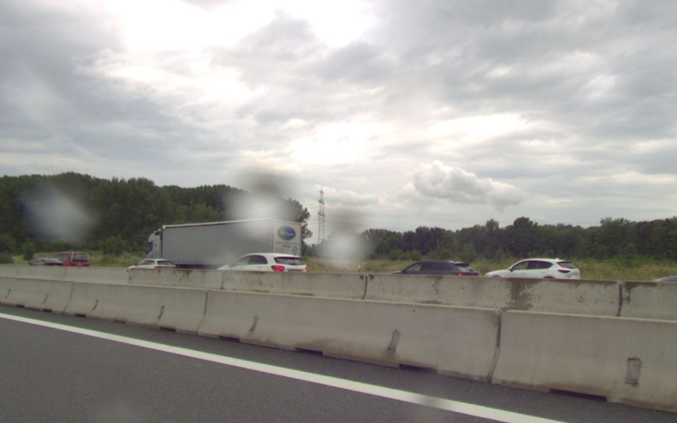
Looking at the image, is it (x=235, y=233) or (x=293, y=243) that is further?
(x=235, y=233)

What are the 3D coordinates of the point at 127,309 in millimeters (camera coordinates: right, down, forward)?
(-4393, 2014, 12869)

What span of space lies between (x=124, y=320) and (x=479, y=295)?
739cm

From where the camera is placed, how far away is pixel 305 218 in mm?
39500

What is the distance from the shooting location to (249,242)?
40.4 meters

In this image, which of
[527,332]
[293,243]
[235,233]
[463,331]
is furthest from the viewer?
[235,233]

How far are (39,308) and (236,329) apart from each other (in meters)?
8.70

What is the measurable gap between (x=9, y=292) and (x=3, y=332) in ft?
22.7

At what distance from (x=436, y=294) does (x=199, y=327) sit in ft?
16.1

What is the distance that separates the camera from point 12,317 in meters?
15.0

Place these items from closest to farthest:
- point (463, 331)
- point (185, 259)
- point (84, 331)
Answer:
point (463, 331), point (84, 331), point (185, 259)

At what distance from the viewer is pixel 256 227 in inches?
1568

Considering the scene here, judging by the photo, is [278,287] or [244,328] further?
[278,287]

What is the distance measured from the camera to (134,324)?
12.4 meters

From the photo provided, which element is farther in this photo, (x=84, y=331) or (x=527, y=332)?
(x=84, y=331)

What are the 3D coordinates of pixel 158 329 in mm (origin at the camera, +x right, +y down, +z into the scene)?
(-3413, 2200, 11609)

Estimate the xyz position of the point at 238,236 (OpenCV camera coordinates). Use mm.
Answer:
(-6700, 1695, 41182)

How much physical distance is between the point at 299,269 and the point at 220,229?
79.4ft

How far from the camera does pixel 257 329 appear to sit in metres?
9.67

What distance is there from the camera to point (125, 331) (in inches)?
473

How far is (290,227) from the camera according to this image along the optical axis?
1524 inches

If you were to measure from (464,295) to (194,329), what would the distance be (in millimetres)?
5310

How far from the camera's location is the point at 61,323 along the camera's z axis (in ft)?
44.4
